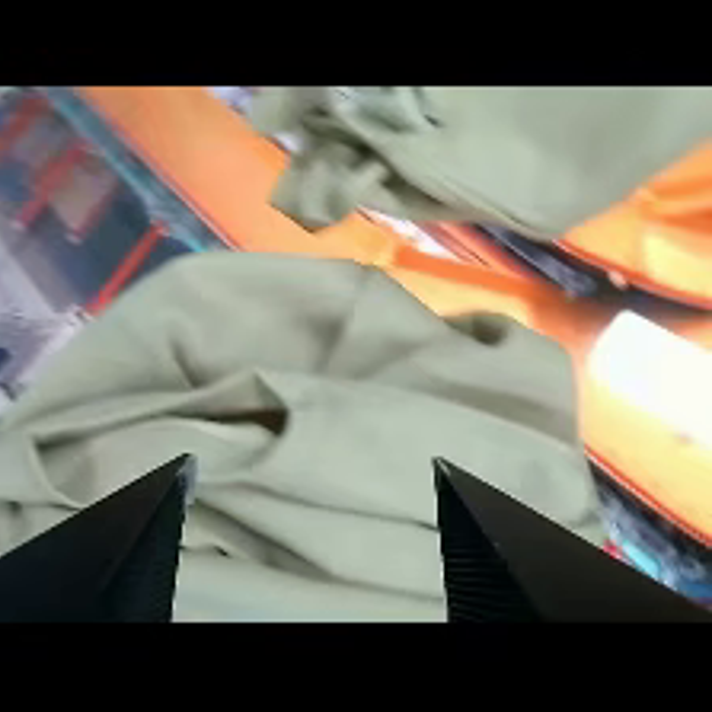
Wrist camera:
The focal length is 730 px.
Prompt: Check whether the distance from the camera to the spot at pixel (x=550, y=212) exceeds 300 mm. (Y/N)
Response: Y

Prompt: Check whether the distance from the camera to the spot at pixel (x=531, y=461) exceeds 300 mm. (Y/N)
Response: Y

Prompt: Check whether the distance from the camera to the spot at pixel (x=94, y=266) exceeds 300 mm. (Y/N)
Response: Y

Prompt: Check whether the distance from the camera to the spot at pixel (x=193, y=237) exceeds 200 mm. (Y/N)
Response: Y

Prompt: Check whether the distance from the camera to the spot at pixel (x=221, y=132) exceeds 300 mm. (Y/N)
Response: Y

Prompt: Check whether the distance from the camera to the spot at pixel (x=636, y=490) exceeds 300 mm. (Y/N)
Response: Y

